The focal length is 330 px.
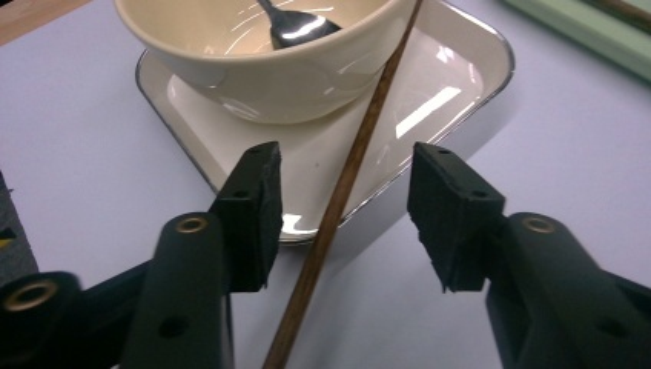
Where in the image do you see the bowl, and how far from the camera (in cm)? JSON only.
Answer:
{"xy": [269, 69], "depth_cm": 10.4}

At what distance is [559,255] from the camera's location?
6.3 centimetres

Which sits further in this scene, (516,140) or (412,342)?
(516,140)

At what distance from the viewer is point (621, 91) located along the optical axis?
0.528ft

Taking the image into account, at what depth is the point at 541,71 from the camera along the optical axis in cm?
17.1

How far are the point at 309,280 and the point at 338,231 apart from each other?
26mm

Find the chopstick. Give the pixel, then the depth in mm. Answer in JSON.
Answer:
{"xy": [349, 172], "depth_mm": 151}

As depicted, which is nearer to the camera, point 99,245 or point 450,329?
point 450,329

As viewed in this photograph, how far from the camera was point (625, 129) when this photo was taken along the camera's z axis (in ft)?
0.497

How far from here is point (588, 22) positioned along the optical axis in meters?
0.180

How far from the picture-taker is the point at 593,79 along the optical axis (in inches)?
6.54

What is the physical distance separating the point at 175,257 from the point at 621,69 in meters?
0.217

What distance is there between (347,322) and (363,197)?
0.171 ft

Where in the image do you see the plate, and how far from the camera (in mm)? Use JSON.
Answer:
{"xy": [452, 79], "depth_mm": 173}

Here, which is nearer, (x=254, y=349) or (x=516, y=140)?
(x=254, y=349)

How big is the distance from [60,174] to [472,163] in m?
0.207

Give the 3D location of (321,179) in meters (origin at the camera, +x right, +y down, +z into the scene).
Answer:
(-0.002, -0.003, 0.155)

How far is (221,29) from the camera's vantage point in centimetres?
18.2

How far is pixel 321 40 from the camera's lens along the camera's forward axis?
0.100 metres

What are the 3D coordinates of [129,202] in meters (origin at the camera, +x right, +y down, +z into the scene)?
(-0.096, 0.008, 0.162)
